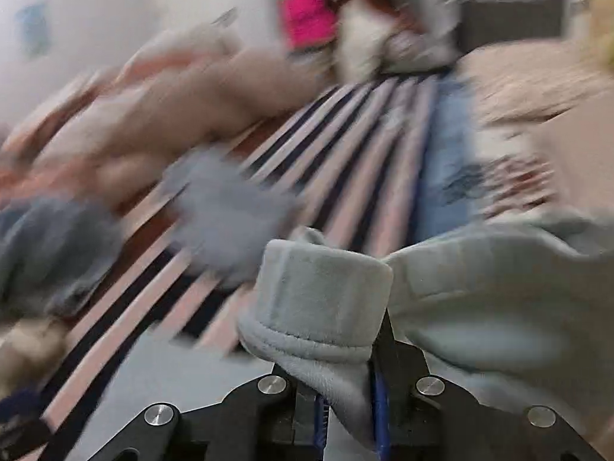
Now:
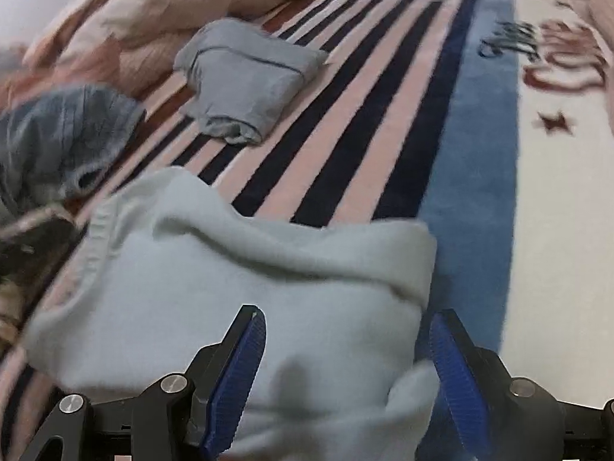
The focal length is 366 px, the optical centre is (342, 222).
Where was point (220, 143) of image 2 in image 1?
[206, 288]
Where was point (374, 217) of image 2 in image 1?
hidden
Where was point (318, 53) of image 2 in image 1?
[292, 196]
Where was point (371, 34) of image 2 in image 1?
[340, 174]
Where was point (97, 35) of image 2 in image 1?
[79, 142]
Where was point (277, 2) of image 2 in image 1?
[249, 122]
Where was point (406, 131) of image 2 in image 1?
hidden
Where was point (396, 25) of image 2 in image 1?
[361, 163]
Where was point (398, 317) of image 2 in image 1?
hidden
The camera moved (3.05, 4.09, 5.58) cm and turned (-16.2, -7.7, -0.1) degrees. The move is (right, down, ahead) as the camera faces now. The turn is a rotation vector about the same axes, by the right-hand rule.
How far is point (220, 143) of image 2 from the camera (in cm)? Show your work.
Same point in image 1: (206, 288)
Lens distortion: too large to triangulate
Estimated depth: about 39.7 cm
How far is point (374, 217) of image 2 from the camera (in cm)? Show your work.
Same point in image 1: hidden, so can't triangulate
Estimated depth: about 26.0 cm
